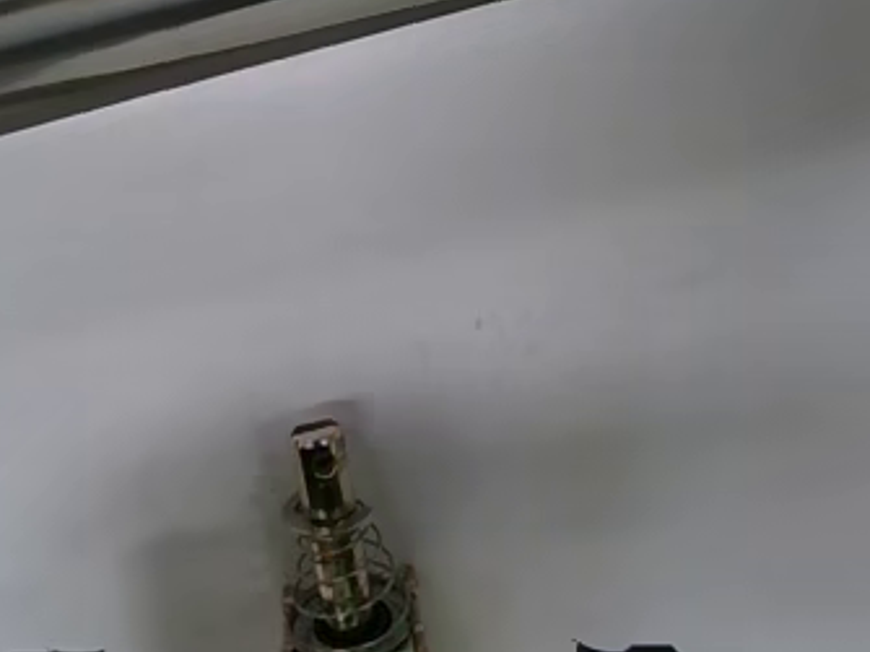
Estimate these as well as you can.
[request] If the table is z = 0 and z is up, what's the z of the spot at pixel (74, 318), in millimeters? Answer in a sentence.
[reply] It's 0 mm up.
